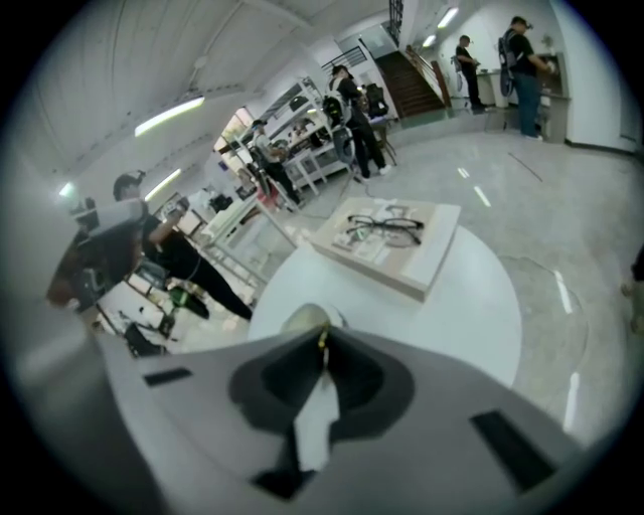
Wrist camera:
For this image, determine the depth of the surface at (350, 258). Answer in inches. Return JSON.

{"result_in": 10.6}

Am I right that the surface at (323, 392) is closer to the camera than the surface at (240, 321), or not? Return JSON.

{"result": true}

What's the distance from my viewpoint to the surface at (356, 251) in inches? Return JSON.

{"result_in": 10.5}

